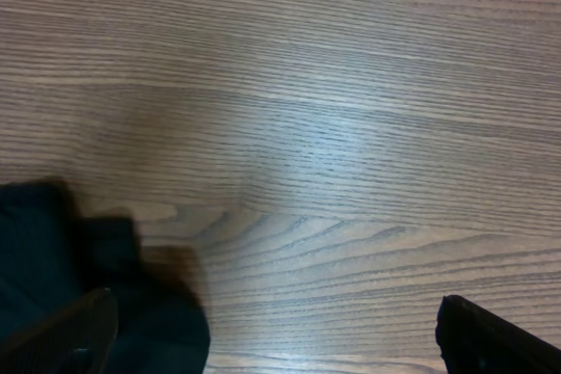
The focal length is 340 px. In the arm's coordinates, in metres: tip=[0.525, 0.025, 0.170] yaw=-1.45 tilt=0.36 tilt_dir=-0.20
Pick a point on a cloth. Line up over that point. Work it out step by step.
Cloth: pixel (31, 255)
Going straight down, the gripper lands at: (251, 205)
Offset right in the image ≈ -0.148 m
Offset up in the image ≈ -0.027 m
Image right, in the arm's axes = (cos(yaw), sin(yaw)) = (cos(-1.45), sin(-1.45)) = (0.121, -0.993)
Image up, in the arm's axes = (-sin(yaw), cos(yaw)) = (0.993, 0.121)
Move = offset right × image right + offset up × image up = -0.148 × (0.121, -0.993) + (-0.027) × (0.993, 0.121) = (-0.045, 0.144) m
Target = tip + move = (0.525, 0.025) + (-0.045, 0.144) = (0.480, 0.169) m
Length of the move = √((-0.045)² + 0.144²) = 0.151 m
Lined up before moving (within 0.02 m)? 0.151 ≥ 0.02, so no
